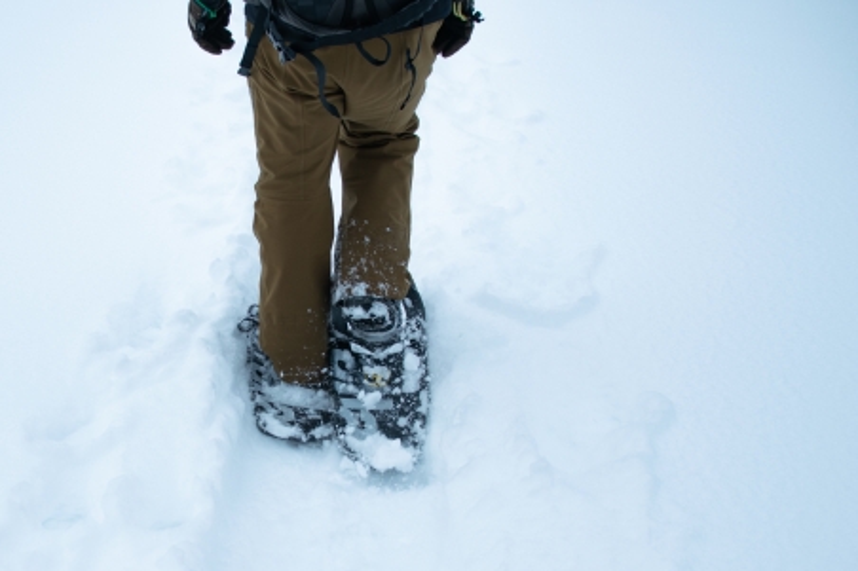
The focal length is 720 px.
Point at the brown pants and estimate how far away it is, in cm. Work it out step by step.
Position in the image: (308, 184)
Endpoints: (293, 382), (365, 44)
Size in the image = sqrt((365 - 293)^2 + (382 - 44)^2) = 346 px
Real size ≈ 75.0 cm
Distance = focal length * real size / size in the image = 720 * 75.0 / 346 = 156.1 cm
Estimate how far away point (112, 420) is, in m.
1.59
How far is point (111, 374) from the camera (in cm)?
169.1
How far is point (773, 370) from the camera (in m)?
1.69
